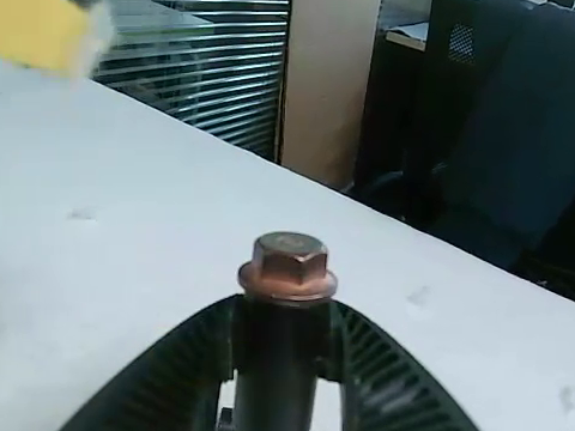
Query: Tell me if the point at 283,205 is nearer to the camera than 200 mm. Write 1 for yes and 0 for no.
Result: 0
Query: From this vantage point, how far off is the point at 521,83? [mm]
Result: about 476 mm
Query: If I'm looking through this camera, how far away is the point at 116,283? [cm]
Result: about 34.3 cm
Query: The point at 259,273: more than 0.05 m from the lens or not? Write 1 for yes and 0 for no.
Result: 1
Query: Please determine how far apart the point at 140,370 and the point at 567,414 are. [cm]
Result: about 30.2 cm
